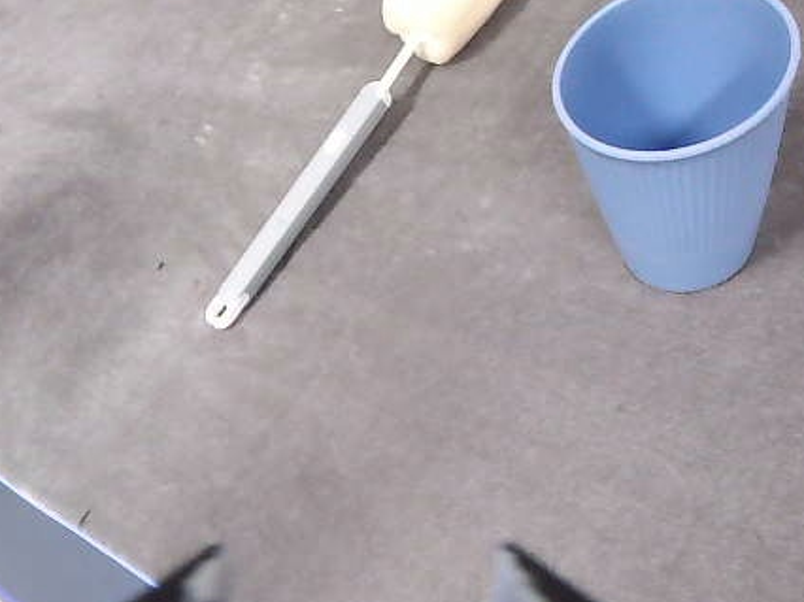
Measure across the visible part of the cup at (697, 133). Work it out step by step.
Physical size ≈ 8.3 cm
Endpoints: (553, 100), (779, 152)
Size in the image = √((779 - 553)² + (152 - 100)²) = 232 px
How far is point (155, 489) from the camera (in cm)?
44.1
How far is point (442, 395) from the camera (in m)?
0.400
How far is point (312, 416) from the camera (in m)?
0.424
